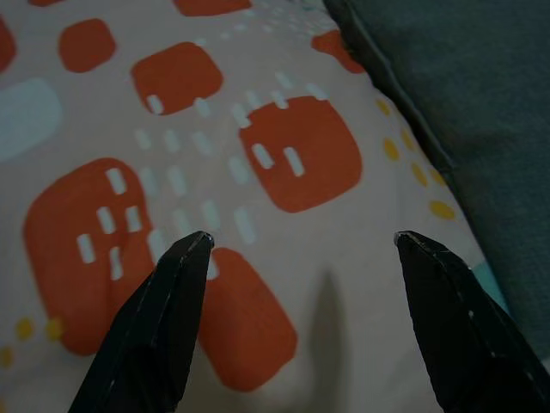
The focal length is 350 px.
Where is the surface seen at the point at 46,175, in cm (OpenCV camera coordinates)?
(-12.1, -1.6, 18.4)

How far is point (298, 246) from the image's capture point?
176mm

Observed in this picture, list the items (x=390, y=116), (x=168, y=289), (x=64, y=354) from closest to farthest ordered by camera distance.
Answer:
1. (x=168, y=289)
2. (x=64, y=354)
3. (x=390, y=116)

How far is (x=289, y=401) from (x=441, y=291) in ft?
0.33

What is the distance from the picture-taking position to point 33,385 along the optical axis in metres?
0.15

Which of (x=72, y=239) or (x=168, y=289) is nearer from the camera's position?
(x=168, y=289)

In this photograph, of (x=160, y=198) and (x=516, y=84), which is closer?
(x=160, y=198)

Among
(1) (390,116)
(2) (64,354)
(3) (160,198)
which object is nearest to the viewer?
(2) (64,354)

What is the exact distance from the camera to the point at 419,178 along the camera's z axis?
21.7cm

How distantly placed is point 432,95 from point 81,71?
24.0 cm

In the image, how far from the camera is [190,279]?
91 millimetres

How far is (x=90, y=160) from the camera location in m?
0.19

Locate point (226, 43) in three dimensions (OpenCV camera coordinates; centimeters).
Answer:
(-3.4, -11.1, 23.8)

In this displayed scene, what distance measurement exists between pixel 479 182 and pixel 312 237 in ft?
0.40

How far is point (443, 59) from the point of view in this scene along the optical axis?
25.8 cm

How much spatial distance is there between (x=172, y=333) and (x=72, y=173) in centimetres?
14.4

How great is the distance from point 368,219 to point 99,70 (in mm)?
189

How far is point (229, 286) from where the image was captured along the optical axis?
16.5 cm

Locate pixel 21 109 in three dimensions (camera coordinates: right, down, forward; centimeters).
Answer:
(-15.0, -5.6, 20.4)

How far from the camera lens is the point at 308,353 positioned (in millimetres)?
159

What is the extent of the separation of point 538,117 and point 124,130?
0.26 metres

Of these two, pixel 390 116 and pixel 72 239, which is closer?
pixel 72 239

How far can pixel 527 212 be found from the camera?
0.657 ft
